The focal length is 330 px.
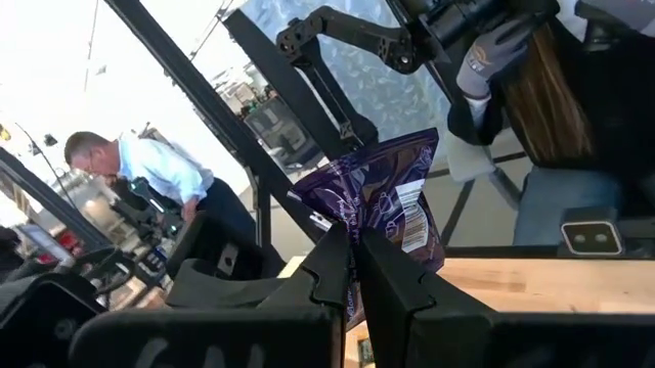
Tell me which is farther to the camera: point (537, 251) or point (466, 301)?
point (537, 251)

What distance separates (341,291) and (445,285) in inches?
0.85

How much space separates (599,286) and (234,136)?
0.602m

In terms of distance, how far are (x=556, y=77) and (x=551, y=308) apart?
39.0cm

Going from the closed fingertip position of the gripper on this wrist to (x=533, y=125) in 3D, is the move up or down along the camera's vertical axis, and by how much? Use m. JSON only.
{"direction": "up", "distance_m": 0.133}

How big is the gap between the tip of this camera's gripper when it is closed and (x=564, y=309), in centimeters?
34.1

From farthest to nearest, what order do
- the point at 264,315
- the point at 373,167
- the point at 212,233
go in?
the point at 212,233
the point at 373,167
the point at 264,315

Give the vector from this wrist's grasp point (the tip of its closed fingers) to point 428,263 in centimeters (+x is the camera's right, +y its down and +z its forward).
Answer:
(2.7, 0.9, 1.3)

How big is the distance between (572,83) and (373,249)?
61.2 centimetres

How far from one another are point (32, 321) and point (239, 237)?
11.2 centimetres

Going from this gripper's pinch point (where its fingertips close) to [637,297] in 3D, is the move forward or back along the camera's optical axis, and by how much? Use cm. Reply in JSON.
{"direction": "forward", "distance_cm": 19.6}

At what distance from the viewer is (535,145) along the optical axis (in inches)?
24.69

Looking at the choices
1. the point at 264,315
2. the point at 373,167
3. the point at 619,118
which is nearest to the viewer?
the point at 264,315

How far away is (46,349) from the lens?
13.4 cm

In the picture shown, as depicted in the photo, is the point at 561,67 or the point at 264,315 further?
the point at 561,67

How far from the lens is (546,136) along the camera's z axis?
0.603 metres

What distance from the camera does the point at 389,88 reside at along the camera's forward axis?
2.086 metres

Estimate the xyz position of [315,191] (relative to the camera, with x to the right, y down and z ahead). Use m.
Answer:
(-0.004, 0.001, 0.103)

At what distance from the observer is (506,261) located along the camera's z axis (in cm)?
43.3

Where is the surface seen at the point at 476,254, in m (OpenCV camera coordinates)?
(0.212, 0.097, 0.478)

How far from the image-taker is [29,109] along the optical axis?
2660 mm

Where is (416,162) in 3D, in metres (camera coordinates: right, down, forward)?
(0.029, -0.008, 0.110)

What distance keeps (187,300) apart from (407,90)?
2048 millimetres

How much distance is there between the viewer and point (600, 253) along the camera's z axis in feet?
1.156

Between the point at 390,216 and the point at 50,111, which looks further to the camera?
the point at 50,111

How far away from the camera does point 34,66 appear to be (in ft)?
8.882

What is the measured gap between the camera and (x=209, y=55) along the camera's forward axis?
2.647 m
